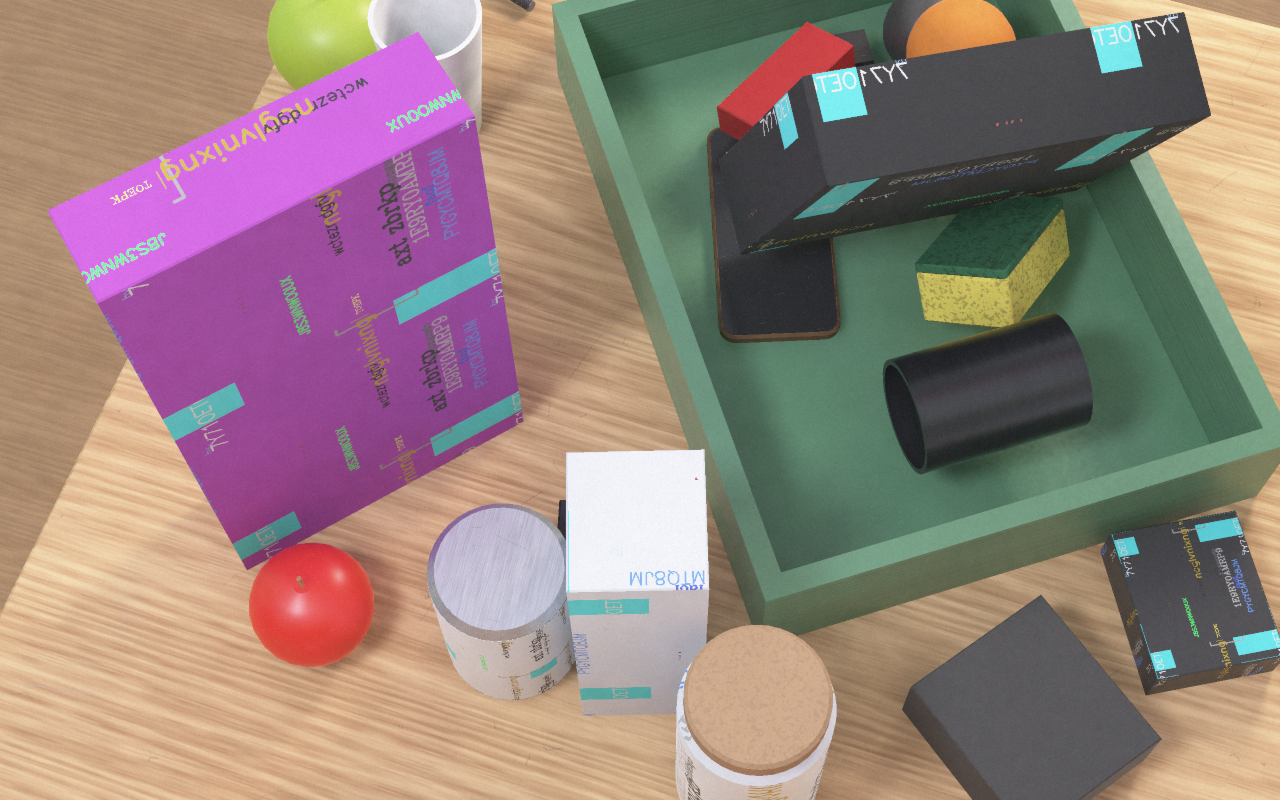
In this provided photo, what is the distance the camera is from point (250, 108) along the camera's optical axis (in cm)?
227.5

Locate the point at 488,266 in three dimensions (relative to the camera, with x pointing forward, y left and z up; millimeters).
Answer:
(954, 75, 66)

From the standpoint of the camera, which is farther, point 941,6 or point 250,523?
point 941,6

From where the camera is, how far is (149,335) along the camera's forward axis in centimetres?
84.2

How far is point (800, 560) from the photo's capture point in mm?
1084

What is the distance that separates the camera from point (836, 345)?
1.142 metres

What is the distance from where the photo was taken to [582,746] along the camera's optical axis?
1.042 meters

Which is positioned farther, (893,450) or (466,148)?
(893,450)

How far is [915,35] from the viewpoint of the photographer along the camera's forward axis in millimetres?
1139

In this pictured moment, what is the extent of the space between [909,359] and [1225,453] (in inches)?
6.91

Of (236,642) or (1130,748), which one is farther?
(236,642)

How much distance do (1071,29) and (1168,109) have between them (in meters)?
0.165

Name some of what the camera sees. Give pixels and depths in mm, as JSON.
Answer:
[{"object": "box", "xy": [1191, 602], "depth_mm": 1043}]

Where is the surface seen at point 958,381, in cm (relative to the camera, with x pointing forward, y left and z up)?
(102.5, -17.0, 1.0)

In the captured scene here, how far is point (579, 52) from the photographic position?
114.8 cm

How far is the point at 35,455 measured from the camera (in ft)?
6.838

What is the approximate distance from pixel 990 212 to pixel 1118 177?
8.0 centimetres

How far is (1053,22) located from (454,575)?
1.663ft
